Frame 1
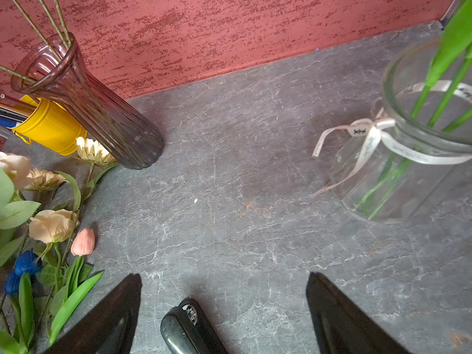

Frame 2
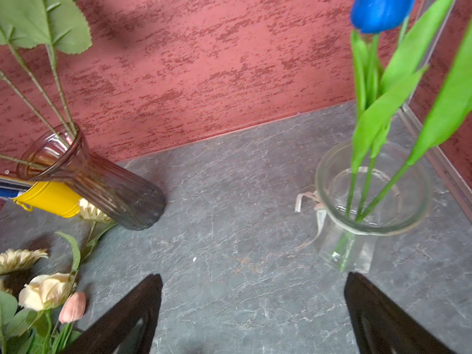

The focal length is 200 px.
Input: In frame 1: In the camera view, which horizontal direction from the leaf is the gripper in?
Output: Right.
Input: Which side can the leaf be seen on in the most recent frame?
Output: Right.
